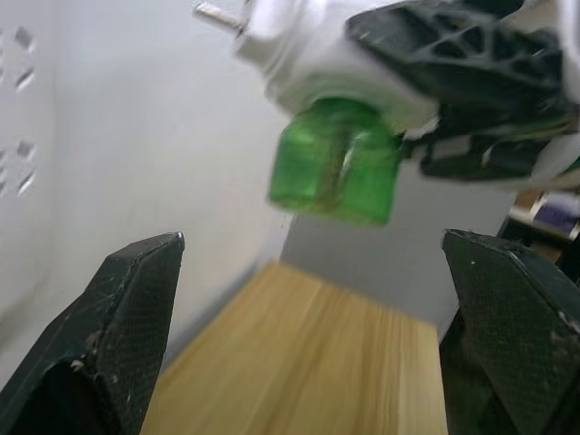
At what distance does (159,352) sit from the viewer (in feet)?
0.272

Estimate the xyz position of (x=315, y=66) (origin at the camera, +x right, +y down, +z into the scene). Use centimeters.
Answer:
(0.7, -4.2, 10.6)

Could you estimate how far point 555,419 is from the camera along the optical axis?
6.5 centimetres

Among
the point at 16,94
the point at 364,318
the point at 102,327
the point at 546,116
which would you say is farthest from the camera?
the point at 364,318

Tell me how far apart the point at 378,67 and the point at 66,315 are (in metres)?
0.092

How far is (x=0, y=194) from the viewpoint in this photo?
0.172 meters

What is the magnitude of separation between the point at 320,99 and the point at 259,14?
0.030 meters

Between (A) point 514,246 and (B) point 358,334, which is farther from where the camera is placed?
(B) point 358,334

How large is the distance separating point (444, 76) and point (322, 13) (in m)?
0.037

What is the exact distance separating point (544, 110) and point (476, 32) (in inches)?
1.20

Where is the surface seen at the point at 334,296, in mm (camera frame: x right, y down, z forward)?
(65, 117, 576)

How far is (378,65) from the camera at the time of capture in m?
0.103

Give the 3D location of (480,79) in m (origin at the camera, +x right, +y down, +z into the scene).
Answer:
(0.051, -0.037, 0.104)

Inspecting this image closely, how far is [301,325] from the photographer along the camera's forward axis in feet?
1.595

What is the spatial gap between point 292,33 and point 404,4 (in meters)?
0.033

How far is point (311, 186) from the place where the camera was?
0.118m

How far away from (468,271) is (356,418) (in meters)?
0.327

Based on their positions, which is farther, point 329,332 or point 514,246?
point 329,332

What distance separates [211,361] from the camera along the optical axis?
38.5 centimetres

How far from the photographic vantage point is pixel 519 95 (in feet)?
0.352

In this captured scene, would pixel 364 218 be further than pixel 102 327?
Yes

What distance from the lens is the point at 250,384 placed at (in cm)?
37.1

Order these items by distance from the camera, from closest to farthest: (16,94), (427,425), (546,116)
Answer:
(546,116) < (16,94) < (427,425)
